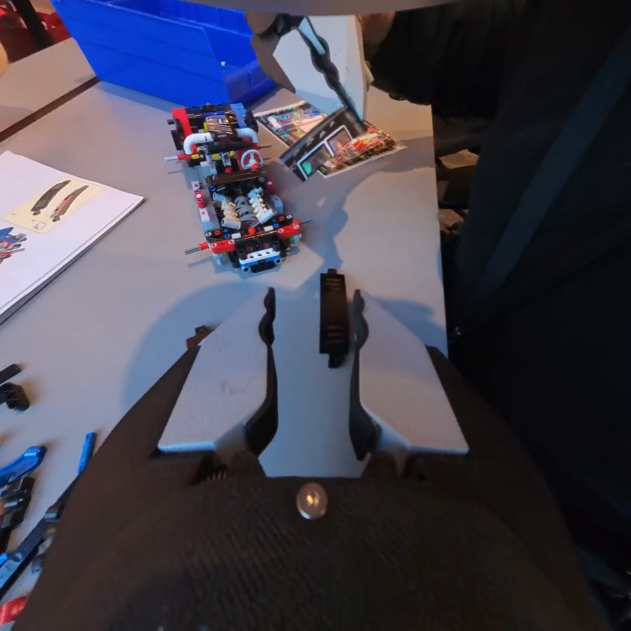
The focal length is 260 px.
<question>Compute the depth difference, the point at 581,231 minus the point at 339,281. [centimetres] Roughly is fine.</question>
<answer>approx. -10 cm</answer>
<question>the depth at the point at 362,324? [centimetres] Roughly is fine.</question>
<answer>approx. 10 cm</answer>
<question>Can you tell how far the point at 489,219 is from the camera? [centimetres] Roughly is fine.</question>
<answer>approx. 20 cm</answer>
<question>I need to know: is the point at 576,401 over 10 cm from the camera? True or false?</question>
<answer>true</answer>
